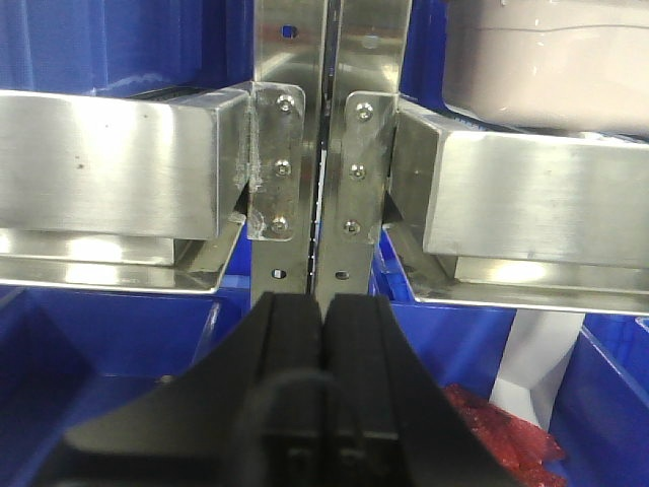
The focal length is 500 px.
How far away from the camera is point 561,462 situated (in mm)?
814

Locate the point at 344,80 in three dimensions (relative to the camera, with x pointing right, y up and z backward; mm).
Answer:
(23, 100, -360)

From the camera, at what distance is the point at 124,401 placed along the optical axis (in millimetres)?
829

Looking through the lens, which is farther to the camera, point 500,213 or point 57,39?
point 57,39

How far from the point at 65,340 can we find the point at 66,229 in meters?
0.743

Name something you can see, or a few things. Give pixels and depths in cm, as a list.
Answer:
- perforated uprights (337, 193): 38.8 cm

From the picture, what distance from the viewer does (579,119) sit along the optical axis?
411mm

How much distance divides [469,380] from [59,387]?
0.729 metres

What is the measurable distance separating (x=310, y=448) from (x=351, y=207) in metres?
0.328

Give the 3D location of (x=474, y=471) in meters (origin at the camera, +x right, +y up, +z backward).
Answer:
(0.019, -0.030, -0.060)

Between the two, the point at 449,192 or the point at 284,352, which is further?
the point at 449,192

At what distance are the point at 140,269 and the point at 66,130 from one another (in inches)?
3.26

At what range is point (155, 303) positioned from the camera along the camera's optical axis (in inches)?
32.67

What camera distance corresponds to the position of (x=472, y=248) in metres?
0.252

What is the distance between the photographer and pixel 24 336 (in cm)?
87.6

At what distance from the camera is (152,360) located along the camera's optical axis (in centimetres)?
89.7

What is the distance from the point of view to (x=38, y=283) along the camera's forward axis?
269 mm

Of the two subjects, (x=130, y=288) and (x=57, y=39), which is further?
(x=57, y=39)
